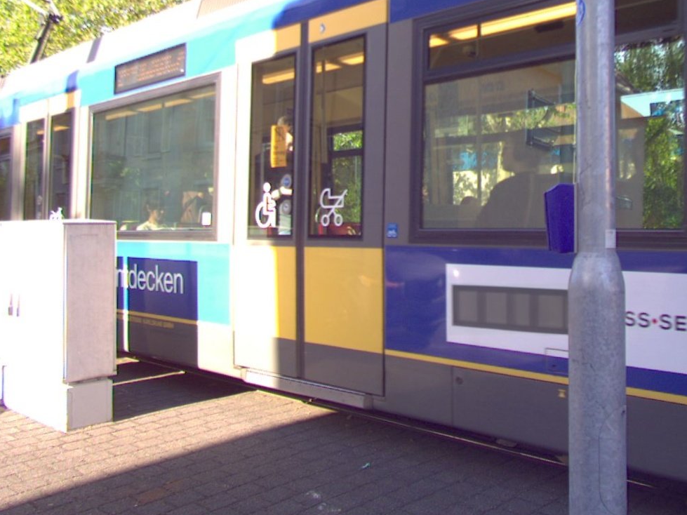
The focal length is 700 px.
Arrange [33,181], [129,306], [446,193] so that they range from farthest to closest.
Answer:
[33,181], [129,306], [446,193]

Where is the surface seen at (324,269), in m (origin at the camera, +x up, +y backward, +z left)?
(-0.07, -4.50, 0.11)

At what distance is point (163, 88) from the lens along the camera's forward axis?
583 cm

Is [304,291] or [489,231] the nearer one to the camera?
[489,231]

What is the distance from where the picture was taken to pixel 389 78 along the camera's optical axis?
13.4 feet

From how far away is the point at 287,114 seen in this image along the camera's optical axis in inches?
328

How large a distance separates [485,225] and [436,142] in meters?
0.68

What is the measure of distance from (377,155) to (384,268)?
65 cm

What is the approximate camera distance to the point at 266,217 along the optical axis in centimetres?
497

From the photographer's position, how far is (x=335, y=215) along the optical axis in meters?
4.43

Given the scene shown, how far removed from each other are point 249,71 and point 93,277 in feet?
6.01

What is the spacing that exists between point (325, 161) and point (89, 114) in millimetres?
3599

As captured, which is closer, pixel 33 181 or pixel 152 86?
pixel 152 86

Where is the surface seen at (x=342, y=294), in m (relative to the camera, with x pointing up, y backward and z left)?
(-0.22, -4.37, 0.00)

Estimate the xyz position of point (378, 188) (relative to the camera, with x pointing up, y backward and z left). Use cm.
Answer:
(41, -420, -22)

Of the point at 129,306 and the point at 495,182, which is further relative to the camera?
the point at 129,306

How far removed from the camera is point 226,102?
550cm

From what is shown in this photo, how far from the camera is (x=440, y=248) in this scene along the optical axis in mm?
3792

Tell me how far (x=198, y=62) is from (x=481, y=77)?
2.49 m

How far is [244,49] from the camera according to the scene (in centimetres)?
511

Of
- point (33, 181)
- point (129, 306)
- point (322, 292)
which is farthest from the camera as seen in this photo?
point (33, 181)

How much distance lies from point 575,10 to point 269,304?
3.39 metres

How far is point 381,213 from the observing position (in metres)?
4.47
